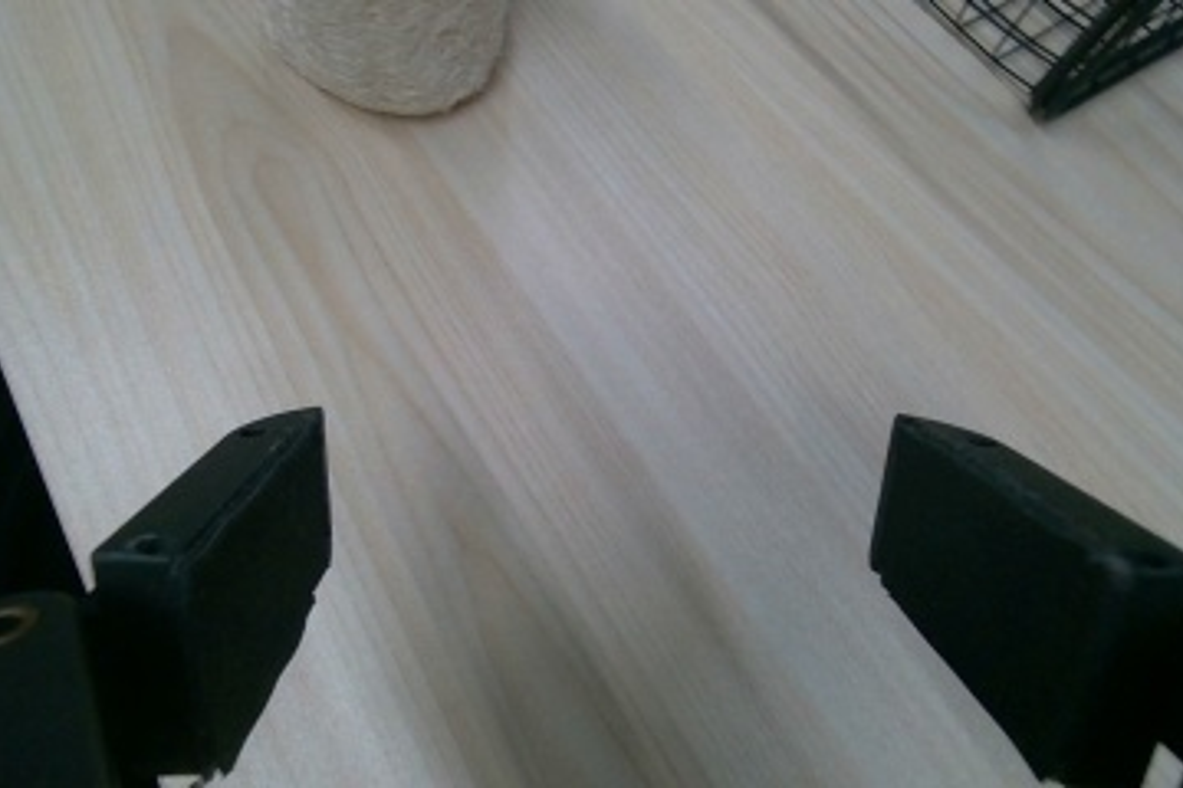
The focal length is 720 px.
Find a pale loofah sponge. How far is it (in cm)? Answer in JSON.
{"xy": [399, 57], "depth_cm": 15.9}
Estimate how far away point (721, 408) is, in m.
0.15
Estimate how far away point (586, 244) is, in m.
0.17
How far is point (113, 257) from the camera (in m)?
0.17
